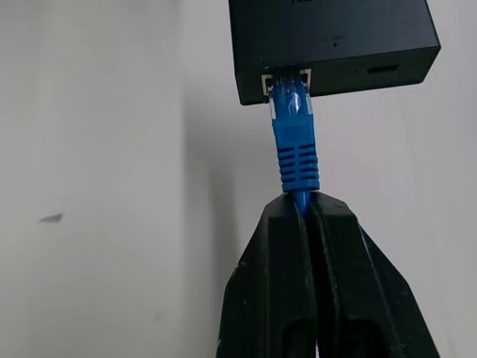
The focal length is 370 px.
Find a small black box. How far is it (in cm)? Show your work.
Pixel: (338, 11)
Edge pixels: (231, 28), (426, 4)
Span in pixels = √((426 − 231)² + (28 − 4)²) = 196 px
Physical span ≈ 5.6 cm
Depth = focal length × physical span / span in pixels = 370 × 5.6 / 196 = 10.6 cm
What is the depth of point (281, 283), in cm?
6.2
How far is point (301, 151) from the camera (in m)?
0.100
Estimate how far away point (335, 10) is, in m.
0.105
